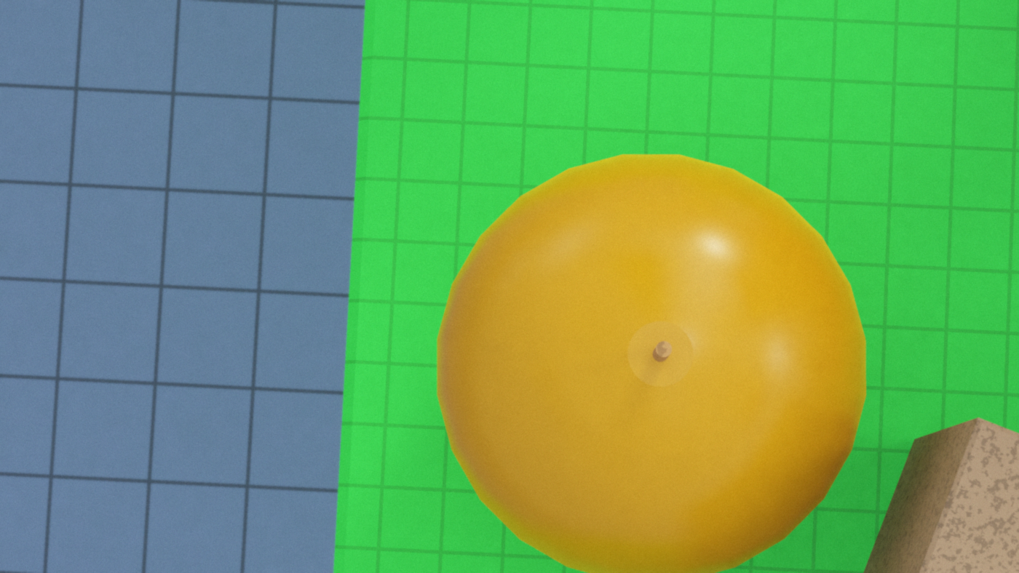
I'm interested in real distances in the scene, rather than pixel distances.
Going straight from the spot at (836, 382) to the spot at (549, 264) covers 5.1 centimetres.
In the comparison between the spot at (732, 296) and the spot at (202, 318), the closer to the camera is the spot at (732, 296).
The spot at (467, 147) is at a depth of 55.0 centimetres.
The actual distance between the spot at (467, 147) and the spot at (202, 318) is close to 72.8 centimetres.
